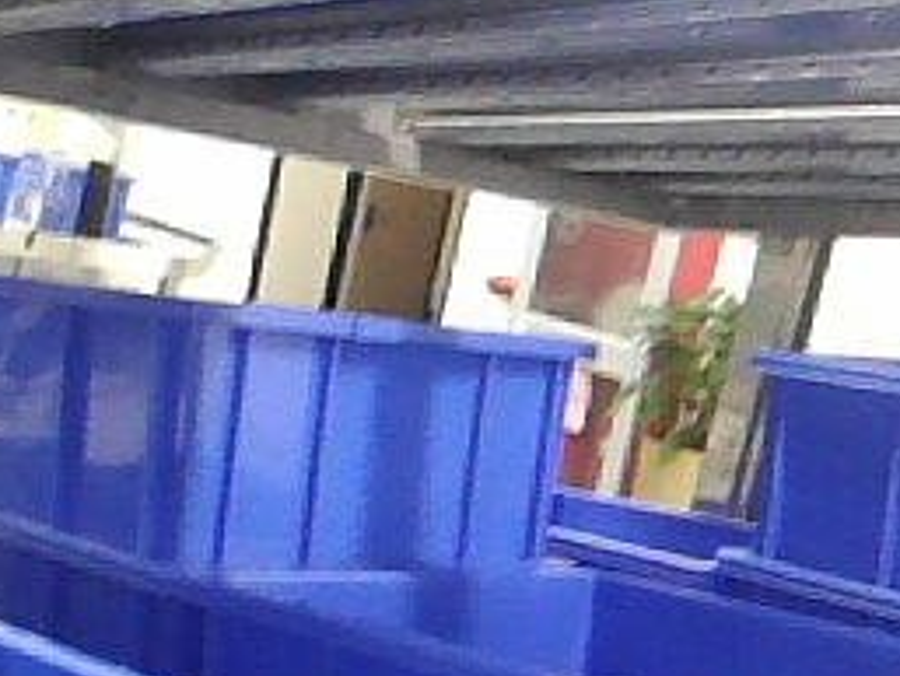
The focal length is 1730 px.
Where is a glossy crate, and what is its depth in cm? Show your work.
Position in the image: (169, 432)
Edges: (193, 566), (221, 305)
Apparent size = sqrt((221 - 193)**2 + (566 - 305)**2) = 262 px
Real size ~ 14.7 cm
Distance from the camera = focal length * real size / apparent size = 1730 * 14.7 / 262 = 97.1 cm
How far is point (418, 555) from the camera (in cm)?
107.0
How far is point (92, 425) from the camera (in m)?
1.016
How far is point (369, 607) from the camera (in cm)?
100.6
